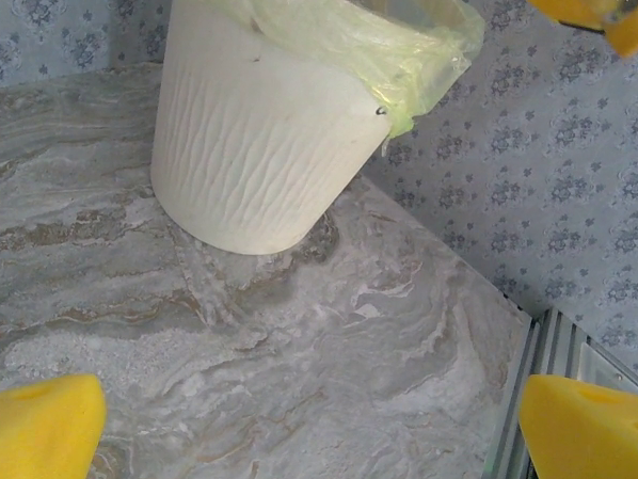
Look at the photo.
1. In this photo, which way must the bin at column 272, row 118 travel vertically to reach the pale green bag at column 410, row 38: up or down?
up
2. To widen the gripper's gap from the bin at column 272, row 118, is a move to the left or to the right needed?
right
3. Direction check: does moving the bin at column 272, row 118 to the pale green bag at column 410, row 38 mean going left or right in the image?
right
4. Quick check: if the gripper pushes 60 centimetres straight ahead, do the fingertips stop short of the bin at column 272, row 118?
No.
